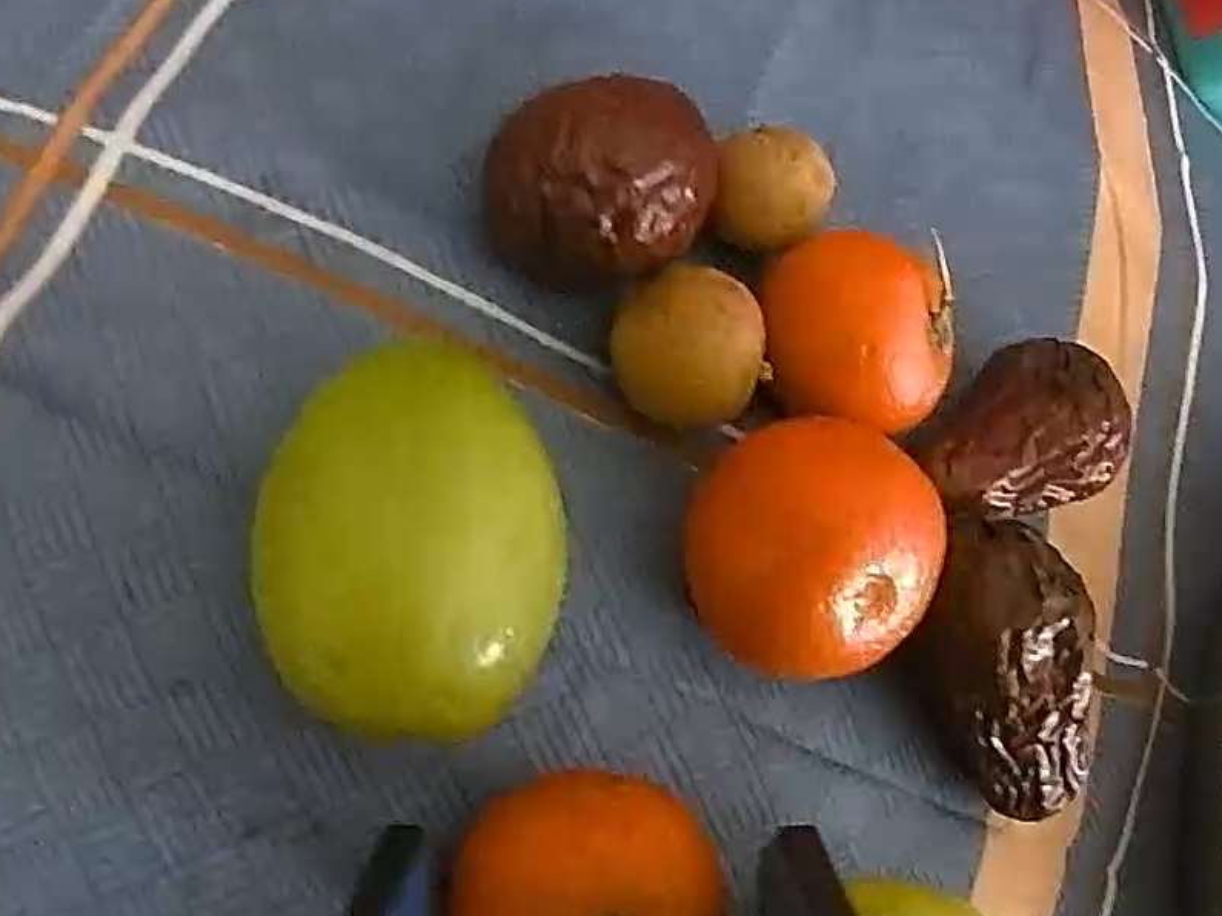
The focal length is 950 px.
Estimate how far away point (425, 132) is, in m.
0.137
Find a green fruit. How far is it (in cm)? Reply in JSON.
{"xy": [408, 527], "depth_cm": 10.0}
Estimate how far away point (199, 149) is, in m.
0.123
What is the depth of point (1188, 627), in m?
0.195
